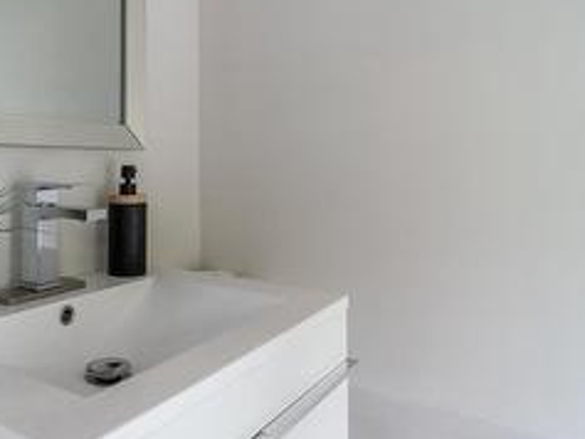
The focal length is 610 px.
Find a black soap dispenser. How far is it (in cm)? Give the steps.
Position in the image: (129, 228)
Endpoints: (127, 274), (129, 164)
Size in pixels = sqrt((129 - 127)^2 + (274 - 164)^2) = 110 px
Actual size: about 17.1 cm
Distance = focal length * actual size / size in pixels = 610 * 17.1 / 110 = 94.8 cm
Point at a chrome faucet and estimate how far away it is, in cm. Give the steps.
Position in the image: (43, 245)
Endpoints: (28, 299), (60, 183)
Size in pixels = sqrt((60 - 28)^2 + (299 - 183)^2) = 120 px
Actual size: about 16.3 cm
Distance = focal length * actual size / size in pixels = 610 * 16.3 / 120 = 82.9 cm
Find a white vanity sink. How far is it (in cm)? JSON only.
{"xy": [114, 329], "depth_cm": 88.3}
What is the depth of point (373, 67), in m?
1.016
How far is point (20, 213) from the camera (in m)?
0.842
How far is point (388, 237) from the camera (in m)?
1.003
